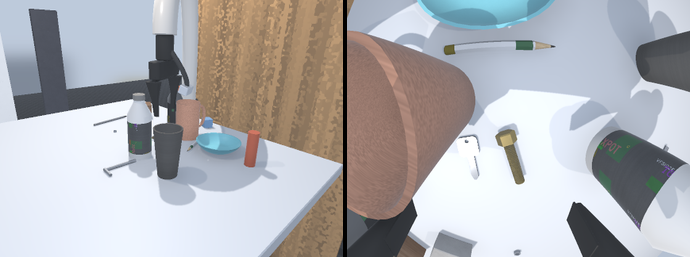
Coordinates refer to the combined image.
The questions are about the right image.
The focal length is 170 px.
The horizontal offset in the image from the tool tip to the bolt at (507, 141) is 1.2 centimeters to the right.
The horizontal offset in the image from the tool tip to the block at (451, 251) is 5.7 centimeters to the left.
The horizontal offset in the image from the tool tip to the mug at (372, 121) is 8.6 centimeters to the left.
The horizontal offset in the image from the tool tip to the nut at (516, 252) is 3.2 centimeters to the right.
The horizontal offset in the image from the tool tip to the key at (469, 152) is 2.3 centimeters to the left.
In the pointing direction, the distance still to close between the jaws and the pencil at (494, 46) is 7.7 centimeters.
